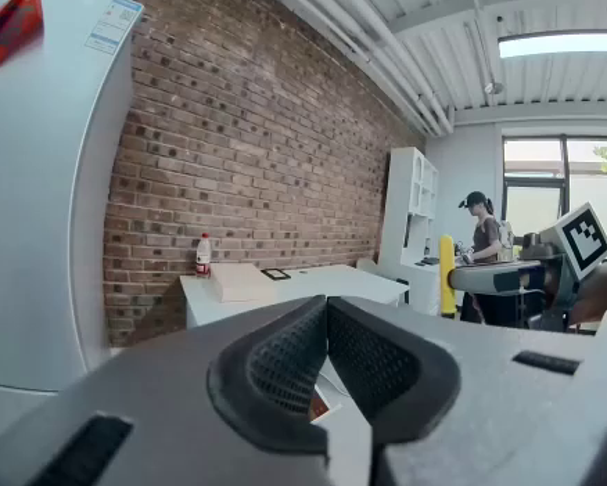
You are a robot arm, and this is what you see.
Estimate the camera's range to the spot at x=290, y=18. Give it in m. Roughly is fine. 0.90 metres
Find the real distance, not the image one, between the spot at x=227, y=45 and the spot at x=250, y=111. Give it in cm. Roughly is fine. 40 centimetres
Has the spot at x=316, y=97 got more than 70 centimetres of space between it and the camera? yes
